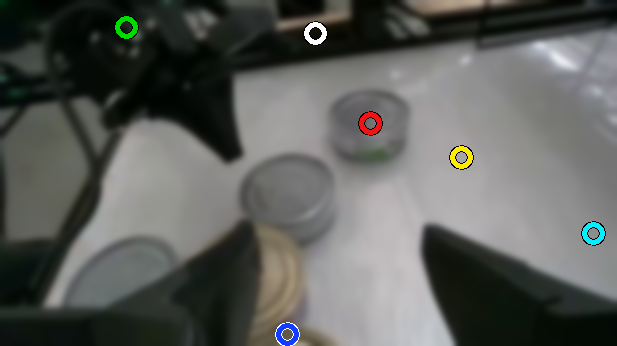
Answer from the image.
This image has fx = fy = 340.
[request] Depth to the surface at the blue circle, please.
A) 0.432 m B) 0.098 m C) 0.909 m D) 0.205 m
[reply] D
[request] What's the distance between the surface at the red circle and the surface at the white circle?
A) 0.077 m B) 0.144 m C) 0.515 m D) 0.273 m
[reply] D
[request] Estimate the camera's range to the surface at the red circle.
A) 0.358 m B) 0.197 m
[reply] A
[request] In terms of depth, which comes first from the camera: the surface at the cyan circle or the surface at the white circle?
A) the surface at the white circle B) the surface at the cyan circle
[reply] B
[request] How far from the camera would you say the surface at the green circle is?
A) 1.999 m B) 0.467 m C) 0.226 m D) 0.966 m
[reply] C
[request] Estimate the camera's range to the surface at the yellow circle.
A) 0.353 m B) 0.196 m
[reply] A
